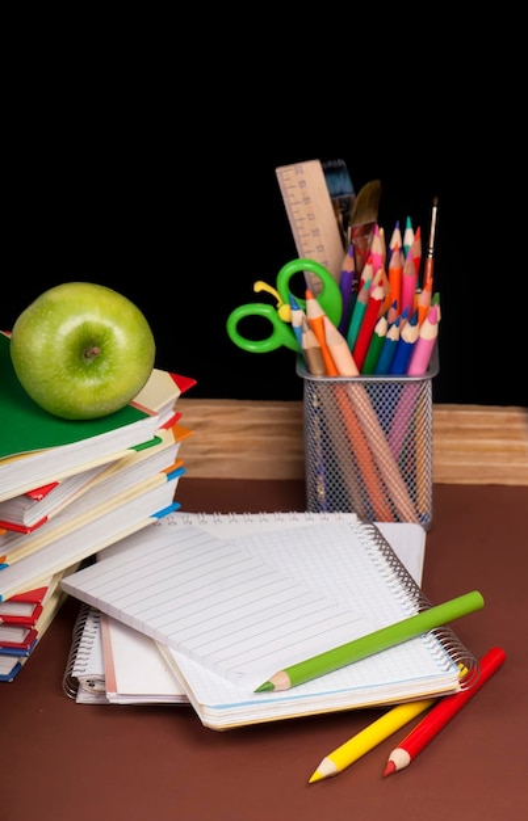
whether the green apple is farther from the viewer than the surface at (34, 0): No.
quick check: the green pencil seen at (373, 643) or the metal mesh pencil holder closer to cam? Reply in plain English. The green pencil is the nearer one.
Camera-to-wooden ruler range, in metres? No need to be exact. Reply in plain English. I'd estimate 1.17 meters.
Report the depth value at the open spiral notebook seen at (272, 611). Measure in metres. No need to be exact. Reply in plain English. The depth is 1.03 meters.
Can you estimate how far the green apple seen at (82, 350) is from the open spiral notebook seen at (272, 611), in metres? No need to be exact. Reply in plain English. Looks like 0.18 meters.
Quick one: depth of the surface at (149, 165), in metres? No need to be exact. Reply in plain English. The camera is 1.31 meters from the surface at (149, 165).
